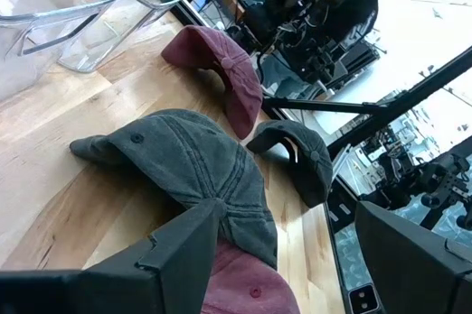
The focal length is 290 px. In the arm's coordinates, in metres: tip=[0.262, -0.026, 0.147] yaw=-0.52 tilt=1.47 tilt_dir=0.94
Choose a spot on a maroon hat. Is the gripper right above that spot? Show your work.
Maroon hat: at (202, 49)
Spot straight below the gripper: below the image
Gap right in the image ~ -0.084 m
Gap up in the image ~ 0.407 m
Image right, in the arm's axes = (cos(yaw), sin(yaw)) = (cos(-0.52), sin(-0.52)) = (0.868, -0.497)
Image up, in the arm's axes = (-sin(yaw), cos(yaw)) = (0.497, 0.868)
Move = gap right * image right + gap up * image up = -0.084 * (0.868, -0.497) + 0.407 * (0.497, 0.868) = (0.129, 0.395) m
Goal = tip + move = (0.262, -0.026) + (0.129, 0.395) = (0.391, 0.369) m
Length of the move = sqrt(0.129**2 + 0.395**2) = 0.416 m
Lined up (within 0.02 m)? 0.416 >= 0.02, so no
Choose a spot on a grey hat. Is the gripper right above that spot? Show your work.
Grey hat: at (311, 167)
Spot straight below the gripper: below the image
Gap right in the image ~ 0.178 m
Gap up in the image ~ 0.366 m
Image right, in the arm's axes = (cos(yaw), sin(yaw)) = (cos(-0.52), sin(-0.52)) = (0.868, -0.497)
Image up, in the arm's axes = (-sin(yaw), cos(yaw)) = (0.497, 0.868)
Move = gap right * image right + gap up * image up = 0.178 * (0.868, -0.497) + 0.366 * (0.497, 0.868) = (0.336, 0.229) m
Goal = tip + move = (0.262, -0.026) + (0.336, 0.229) = (0.598, 0.203) m
Length of the move = sqrt(0.336**2 + 0.229**2) = 0.407 m
Lined up (within 0.02 m)? 0.407 >= 0.02, so no
